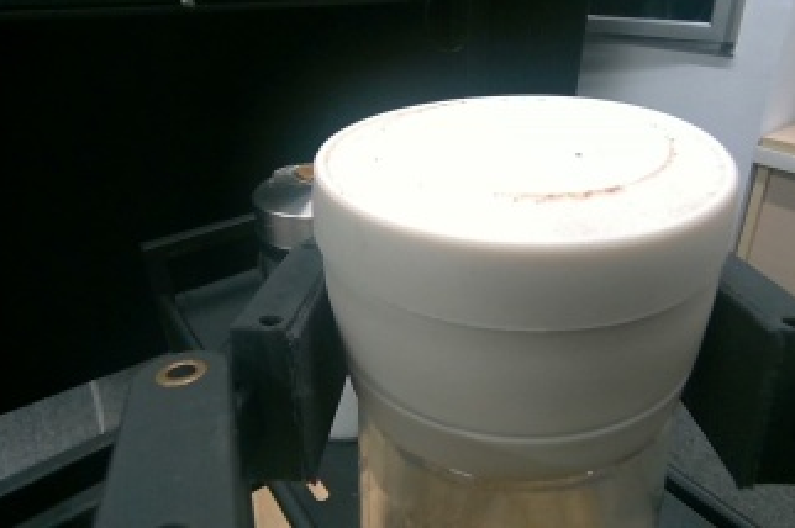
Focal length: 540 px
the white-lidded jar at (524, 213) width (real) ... 49 millimeters
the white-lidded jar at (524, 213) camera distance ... 61 millimeters
